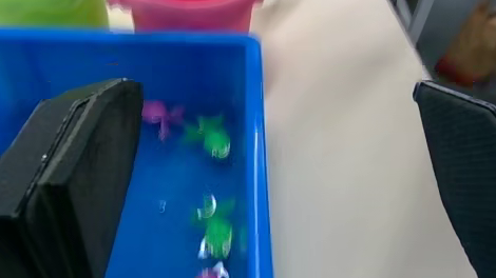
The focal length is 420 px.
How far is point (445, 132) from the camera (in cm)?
8.3
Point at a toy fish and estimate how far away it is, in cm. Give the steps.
Pixel: (209, 131)
Endpoints: (187, 140), (228, 136)
Size in the image = √((228 − 187)² + (140 − 136)²) = 41 px
Physical size ≈ 2.7 cm
Depth = focal length × physical size / size in the image = 420 × 2.7 / 41 = 27.7 cm
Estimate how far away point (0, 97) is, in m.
0.279
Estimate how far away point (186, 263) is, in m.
0.212
